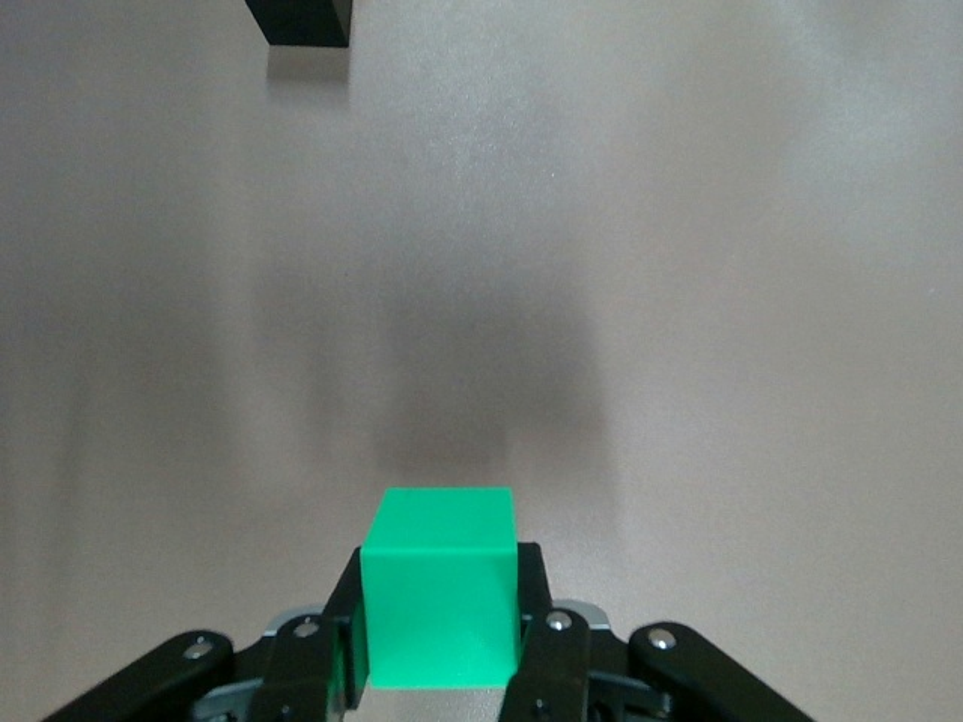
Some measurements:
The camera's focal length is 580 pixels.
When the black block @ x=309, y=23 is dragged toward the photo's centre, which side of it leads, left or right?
right
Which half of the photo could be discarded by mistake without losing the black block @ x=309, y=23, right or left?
right
